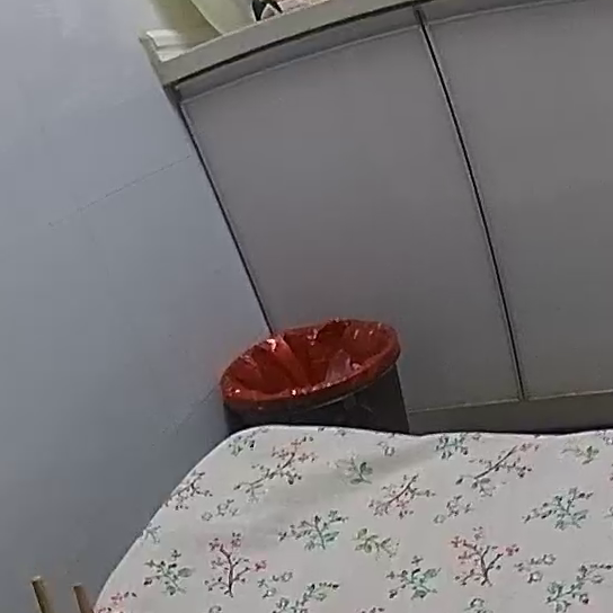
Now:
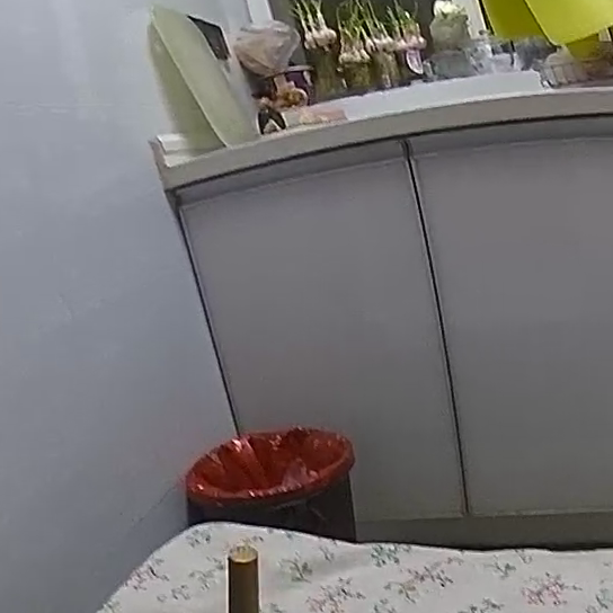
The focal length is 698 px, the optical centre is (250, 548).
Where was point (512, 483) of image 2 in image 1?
[568, 363]
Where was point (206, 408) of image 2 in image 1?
[234, 306]
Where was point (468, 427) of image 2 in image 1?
[516, 305]
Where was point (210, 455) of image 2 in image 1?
[243, 358]
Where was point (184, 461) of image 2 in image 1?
[216, 364]
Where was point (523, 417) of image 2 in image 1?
[574, 291]
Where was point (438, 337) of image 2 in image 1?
[476, 211]
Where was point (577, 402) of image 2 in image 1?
out of view
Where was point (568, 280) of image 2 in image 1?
[609, 142]
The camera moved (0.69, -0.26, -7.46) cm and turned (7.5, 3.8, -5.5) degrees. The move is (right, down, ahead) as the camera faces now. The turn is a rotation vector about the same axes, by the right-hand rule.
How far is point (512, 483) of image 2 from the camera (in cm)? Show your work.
Same point in image 1: (568, 363)
Lens distortion: too large to triangulate
Depth ≈ 110.5 cm
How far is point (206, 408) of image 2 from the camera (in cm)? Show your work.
Same point in image 1: (234, 306)
Lens distortion: too large to triangulate
Depth ≈ 115.1 cm
